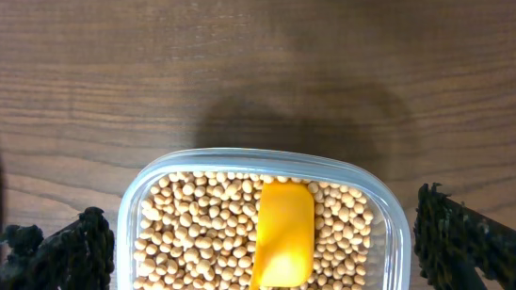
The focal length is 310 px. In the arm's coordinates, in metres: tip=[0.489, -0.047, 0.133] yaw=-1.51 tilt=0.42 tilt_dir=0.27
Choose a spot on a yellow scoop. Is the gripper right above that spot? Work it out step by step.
Yellow scoop: pixel (282, 269)
Spot straight below the gripper: (267, 177)
Gap right in the image ≈ 0.009 m
Gap up in the image ≈ -0.046 m
Image right, in the arm's axes = (cos(yaw), sin(yaw)) = (cos(-1.51), sin(-1.51)) = (0.061, -0.998)
Image up, in the arm's axes = (-sin(yaw), cos(yaw)) = (0.998, 0.061)
Move = gap right × image right + gap up × image up = 0.009 × (0.061, -0.998) + (-0.046) × (0.998, 0.061) = (-0.045, -0.012) m
Target = tip + move = (0.489, -0.047) + (-0.045, -0.012) = (0.444, -0.059) m
Distance to move = √((-0.045)² + (-0.012)²) = 0.047 m
Lined up (within 0.02 m)? 0.047 ≥ 0.02, so no
